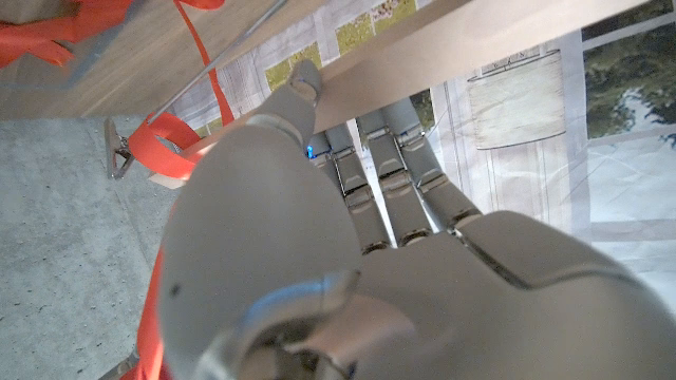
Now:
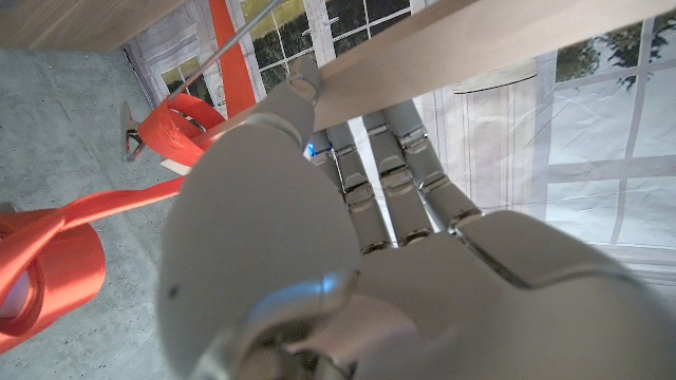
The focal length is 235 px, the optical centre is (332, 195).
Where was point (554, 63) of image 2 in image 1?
[583, 121]
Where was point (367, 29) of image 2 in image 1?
hidden
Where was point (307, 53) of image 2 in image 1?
hidden
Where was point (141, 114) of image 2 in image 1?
hidden
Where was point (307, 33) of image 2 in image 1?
hidden
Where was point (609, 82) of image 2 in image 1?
[650, 139]
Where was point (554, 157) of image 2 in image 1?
[596, 215]
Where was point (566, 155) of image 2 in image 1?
[610, 213]
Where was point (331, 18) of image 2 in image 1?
hidden
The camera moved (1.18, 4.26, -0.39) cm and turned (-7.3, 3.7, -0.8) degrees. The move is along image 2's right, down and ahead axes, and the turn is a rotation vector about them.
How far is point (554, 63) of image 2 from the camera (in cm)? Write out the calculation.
Match in image 1: (583, 121)
Lens distortion: small, but non-square pixels can throw off triangulation
Depth ~ 34.6 cm
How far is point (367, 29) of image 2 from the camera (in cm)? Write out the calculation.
Match in image 1: hidden, so can't triangulate
Depth ~ 43.0 cm
